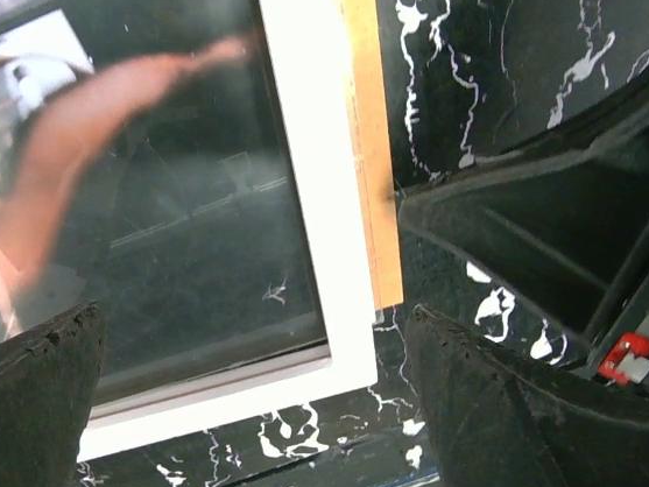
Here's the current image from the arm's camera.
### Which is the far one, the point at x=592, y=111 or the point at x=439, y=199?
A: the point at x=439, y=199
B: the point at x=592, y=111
A

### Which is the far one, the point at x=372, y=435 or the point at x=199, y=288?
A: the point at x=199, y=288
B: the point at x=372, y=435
B

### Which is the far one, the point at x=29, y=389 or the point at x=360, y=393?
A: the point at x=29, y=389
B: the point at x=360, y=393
B

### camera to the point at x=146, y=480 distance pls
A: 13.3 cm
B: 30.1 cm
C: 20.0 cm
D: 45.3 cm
B

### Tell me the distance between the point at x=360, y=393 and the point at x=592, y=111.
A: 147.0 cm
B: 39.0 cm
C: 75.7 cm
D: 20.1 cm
D

